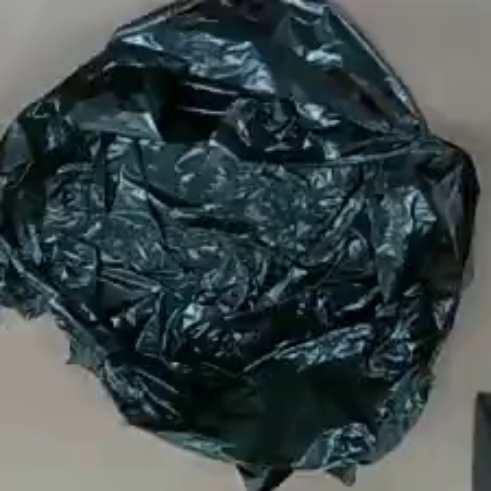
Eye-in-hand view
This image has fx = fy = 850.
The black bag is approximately 0.337 metres in width.
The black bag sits 0.639 metres from the camera.
